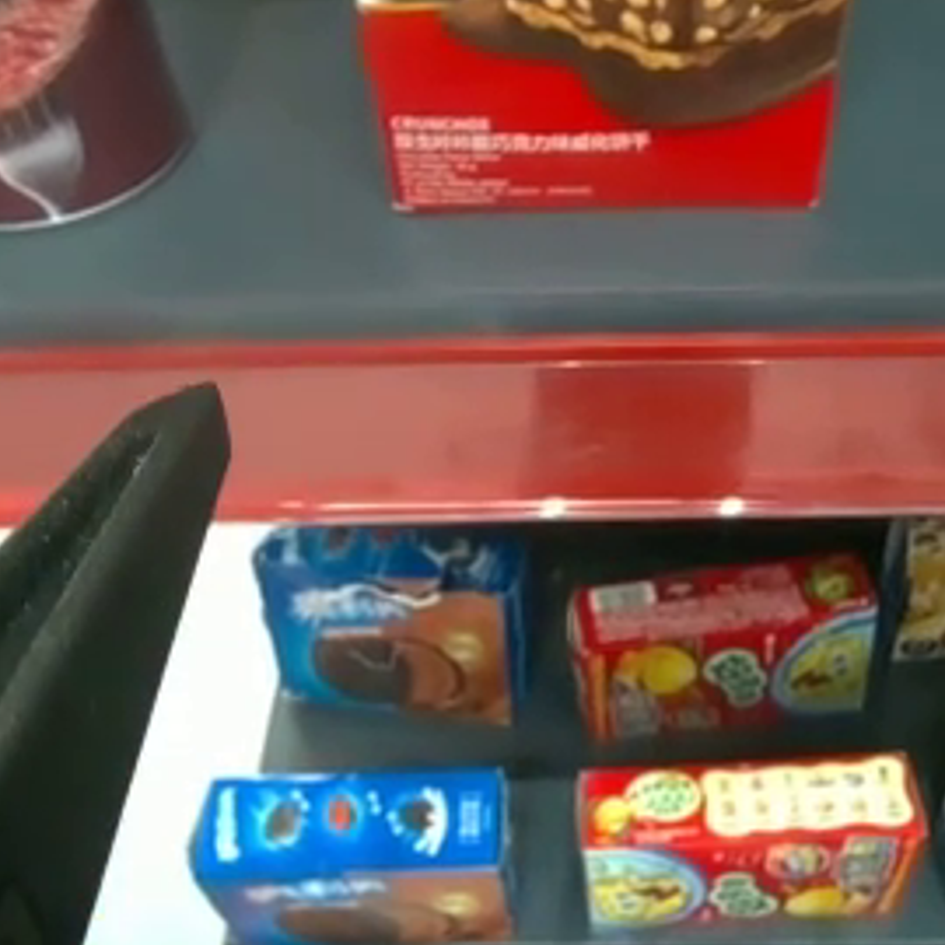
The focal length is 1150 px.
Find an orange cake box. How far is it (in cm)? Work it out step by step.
Pixel: (747, 838)
Edges: (584, 852), (927, 832)
Size in pixels = √((927 - 584)² + (852 - 832)²) = 344 px
Physical size ≈ 15.1 cm
Depth = focal length × physical size / size in pixels = 1150 × 15.1 / 344 = 50.5 cm
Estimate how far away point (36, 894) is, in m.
0.084
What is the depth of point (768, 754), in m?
0.610
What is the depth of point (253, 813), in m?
0.502
